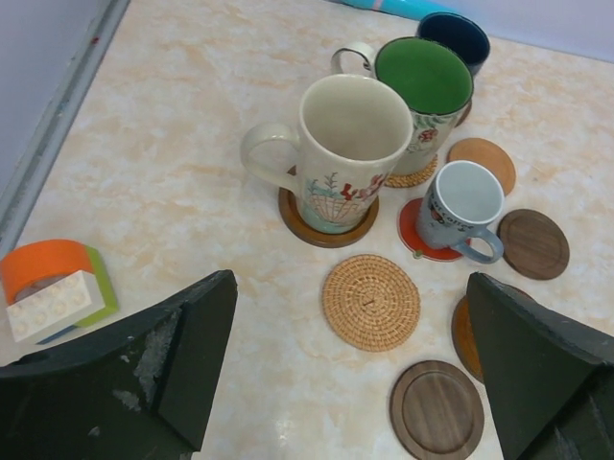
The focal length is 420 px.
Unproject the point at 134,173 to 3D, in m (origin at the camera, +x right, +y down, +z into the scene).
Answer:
(-0.178, -0.059, 0.452)

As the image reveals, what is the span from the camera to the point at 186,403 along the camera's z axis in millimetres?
109

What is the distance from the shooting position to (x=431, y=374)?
1.251 ft

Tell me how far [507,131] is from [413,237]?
0.745 ft

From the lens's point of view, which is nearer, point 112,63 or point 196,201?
point 196,201

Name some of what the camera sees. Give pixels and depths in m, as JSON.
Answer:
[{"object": "white brick", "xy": [56, 308], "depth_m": 0.346}]

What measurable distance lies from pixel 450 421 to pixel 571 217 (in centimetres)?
30.1

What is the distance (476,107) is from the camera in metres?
0.550

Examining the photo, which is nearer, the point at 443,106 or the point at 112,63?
the point at 443,106

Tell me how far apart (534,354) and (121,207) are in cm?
42.0

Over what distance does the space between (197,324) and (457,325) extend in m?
0.344

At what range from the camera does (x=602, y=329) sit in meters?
0.423

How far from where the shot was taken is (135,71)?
0.513m

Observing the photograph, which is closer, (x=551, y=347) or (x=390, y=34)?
(x=551, y=347)

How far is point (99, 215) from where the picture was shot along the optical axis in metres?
0.427

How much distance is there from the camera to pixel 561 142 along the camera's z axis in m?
0.539

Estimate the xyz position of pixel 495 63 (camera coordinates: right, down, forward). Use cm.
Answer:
(28.4, -25.1, 59.5)

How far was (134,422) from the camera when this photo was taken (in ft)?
0.277
